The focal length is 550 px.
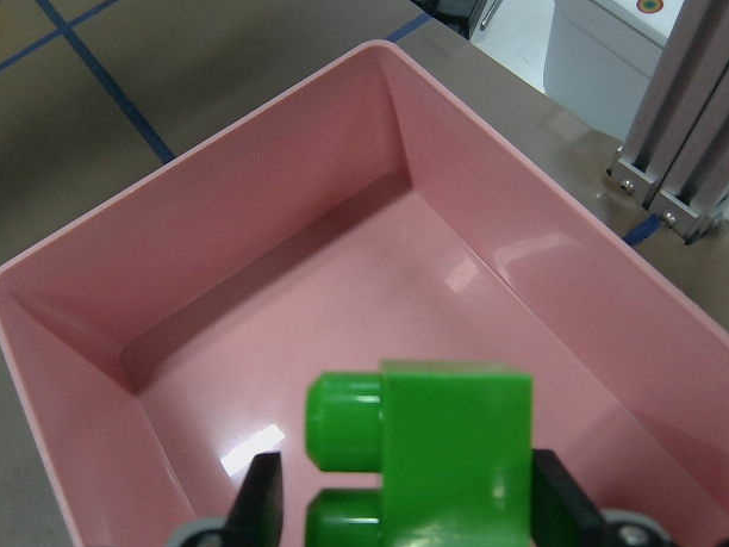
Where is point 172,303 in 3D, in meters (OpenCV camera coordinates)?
(-0.122, 0.019, 0.351)

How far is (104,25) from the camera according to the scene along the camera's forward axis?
507 millimetres

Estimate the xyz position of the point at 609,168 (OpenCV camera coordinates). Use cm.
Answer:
(15.5, -6.7, 35.3)

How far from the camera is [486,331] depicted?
323 millimetres

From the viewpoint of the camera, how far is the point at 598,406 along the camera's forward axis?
0.296 metres

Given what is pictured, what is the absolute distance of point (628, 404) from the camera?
29.0 cm

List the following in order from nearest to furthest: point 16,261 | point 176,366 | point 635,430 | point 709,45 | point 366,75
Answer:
1. point 709,45
2. point 16,261
3. point 635,430
4. point 366,75
5. point 176,366

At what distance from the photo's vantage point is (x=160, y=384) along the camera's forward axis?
33.7cm

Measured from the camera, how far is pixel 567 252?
26.1 centimetres

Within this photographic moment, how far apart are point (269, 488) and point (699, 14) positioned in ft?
0.850

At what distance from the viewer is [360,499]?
0.478 ft

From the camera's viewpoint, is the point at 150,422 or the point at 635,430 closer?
the point at 635,430

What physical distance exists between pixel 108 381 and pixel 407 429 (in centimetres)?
23.7

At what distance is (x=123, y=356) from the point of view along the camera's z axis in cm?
34.8

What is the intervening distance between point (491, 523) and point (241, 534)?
61 millimetres

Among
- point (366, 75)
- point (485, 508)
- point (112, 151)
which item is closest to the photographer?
point (485, 508)

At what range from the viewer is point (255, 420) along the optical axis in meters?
0.318

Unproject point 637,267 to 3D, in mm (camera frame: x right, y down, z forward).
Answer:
(110, -2, 224)

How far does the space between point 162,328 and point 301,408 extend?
0.108 meters

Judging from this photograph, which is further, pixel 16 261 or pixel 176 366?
pixel 176 366

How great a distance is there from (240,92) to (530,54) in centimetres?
26.1

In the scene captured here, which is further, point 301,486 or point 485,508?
point 301,486

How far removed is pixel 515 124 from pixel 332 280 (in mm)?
170
